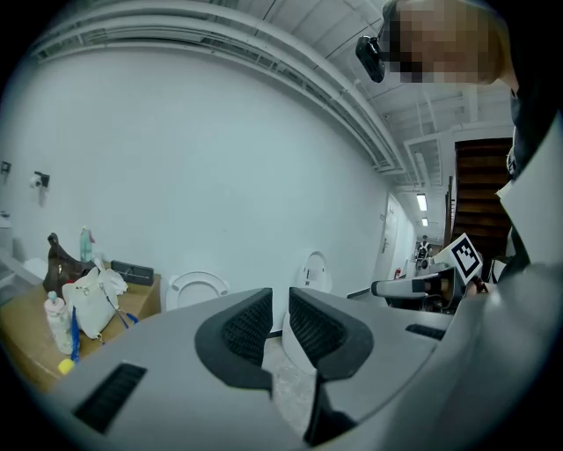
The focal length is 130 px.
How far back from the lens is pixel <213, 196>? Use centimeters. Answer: 88.3 centimeters.
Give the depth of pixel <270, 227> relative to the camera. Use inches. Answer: 43.9 inches.
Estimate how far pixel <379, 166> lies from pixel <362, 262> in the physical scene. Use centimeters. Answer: 168.5 centimeters.
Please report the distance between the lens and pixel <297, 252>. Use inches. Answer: 49.9 inches.
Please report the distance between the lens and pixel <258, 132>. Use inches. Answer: 39.7 inches.
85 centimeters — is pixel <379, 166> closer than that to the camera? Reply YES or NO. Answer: NO.
